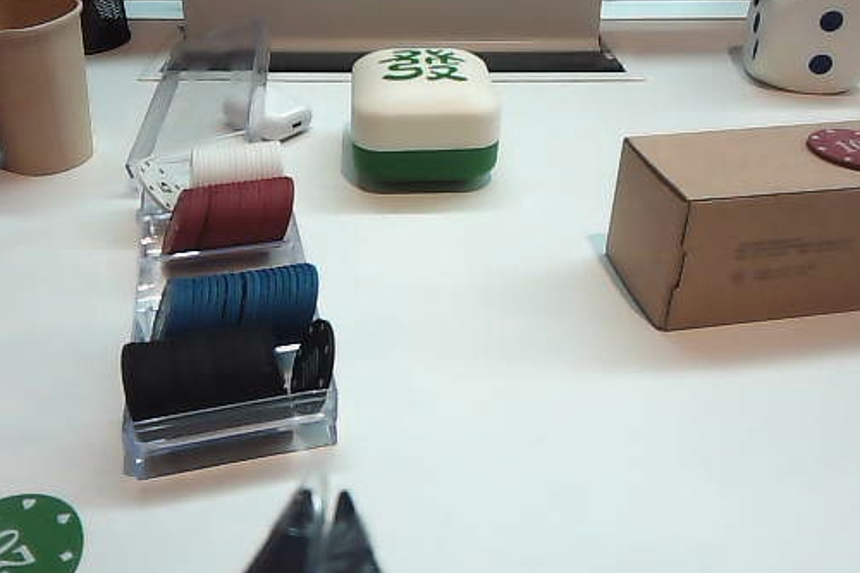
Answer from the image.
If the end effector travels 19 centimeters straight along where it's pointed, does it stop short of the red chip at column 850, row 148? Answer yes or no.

yes

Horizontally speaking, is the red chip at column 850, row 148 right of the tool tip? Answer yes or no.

yes

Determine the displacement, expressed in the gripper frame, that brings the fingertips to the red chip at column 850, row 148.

right by 21.1 centimeters, down by 6.8 centimeters, forward by 26.0 centimeters

